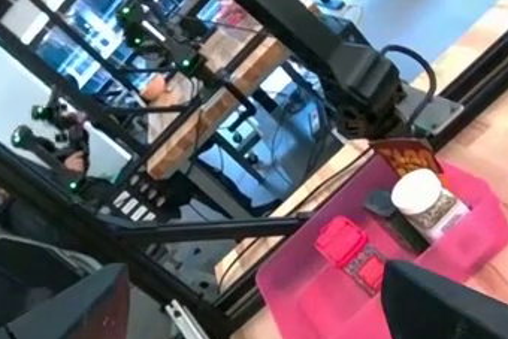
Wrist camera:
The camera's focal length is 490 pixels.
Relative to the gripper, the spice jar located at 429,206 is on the right.
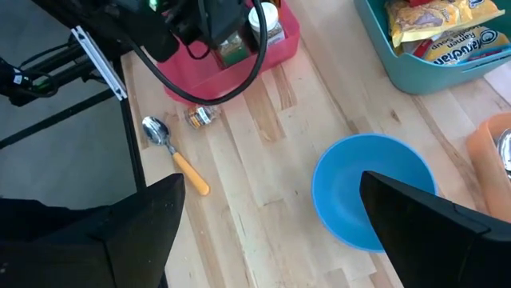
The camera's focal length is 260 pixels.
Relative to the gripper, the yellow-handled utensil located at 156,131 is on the left.
